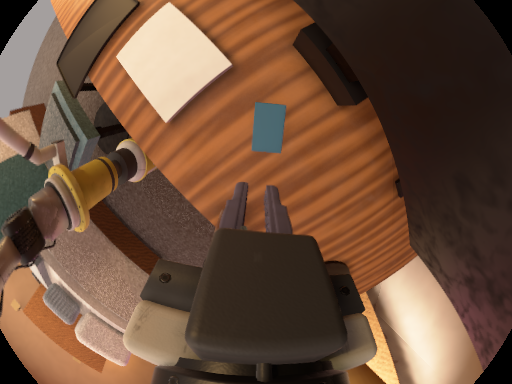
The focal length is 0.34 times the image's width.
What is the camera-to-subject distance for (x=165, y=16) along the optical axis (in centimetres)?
17.8

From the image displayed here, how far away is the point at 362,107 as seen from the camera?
0.270 metres

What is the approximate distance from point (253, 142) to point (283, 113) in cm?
7.5

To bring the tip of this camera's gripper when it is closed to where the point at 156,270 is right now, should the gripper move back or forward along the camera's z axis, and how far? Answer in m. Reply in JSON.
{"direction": "back", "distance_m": 0.115}

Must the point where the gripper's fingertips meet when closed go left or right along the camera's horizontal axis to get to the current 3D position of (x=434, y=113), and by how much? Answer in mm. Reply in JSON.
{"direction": "right", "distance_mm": 137}

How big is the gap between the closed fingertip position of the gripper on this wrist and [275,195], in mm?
28

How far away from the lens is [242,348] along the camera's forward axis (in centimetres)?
2.1

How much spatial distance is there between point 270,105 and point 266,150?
8.3 cm

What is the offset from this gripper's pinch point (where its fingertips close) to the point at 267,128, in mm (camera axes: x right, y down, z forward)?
(20, -112, 127)

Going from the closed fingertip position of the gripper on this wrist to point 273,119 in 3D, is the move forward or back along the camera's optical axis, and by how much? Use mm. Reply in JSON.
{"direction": "forward", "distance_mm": 119}

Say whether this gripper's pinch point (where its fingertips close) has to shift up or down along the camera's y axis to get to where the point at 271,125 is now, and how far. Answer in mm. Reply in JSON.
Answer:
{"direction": "up", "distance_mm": 117}

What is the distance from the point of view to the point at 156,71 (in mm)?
232

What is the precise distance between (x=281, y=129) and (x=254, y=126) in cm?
4.8

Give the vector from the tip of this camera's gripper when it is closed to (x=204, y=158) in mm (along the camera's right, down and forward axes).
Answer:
(-100, -64, 155)

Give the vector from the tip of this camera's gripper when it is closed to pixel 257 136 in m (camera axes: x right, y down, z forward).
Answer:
(0.002, -0.099, 0.133)

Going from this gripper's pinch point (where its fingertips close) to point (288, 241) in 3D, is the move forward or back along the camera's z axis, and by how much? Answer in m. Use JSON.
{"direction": "back", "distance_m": 0.121}

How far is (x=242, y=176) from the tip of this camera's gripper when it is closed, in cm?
17.5

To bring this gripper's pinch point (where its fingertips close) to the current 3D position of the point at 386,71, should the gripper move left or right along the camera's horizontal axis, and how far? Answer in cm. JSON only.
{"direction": "right", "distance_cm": 11.4}

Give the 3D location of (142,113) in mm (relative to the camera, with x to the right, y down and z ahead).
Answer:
(-232, -160, 280)

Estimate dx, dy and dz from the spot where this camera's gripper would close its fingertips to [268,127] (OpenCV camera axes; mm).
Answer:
(22, -114, 126)
